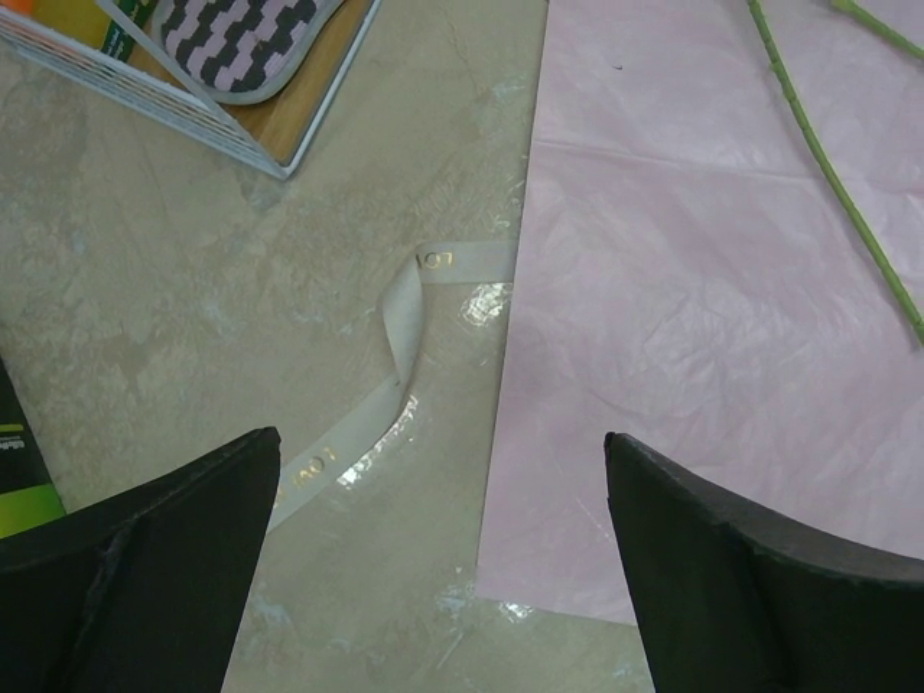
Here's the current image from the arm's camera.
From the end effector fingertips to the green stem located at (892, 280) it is 302 millimeters.
